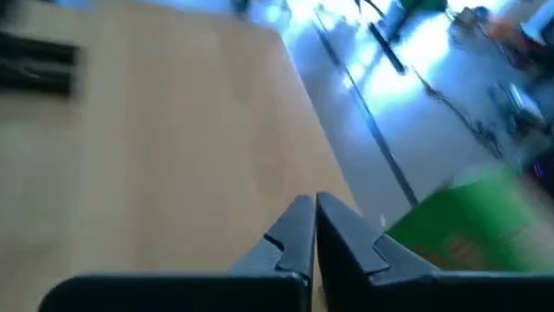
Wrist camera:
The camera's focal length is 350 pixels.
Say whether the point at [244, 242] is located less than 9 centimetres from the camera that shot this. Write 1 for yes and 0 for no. 0
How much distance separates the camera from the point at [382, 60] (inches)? Estimated at 112.2 inches.
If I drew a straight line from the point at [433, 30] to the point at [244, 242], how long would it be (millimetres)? About 4167 millimetres apart.
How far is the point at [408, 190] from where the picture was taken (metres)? Roughly 1.910 metres from the viewpoint.
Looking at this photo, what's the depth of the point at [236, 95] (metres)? Maybe 0.304 metres.
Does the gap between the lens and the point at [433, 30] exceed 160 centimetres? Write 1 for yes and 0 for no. 1
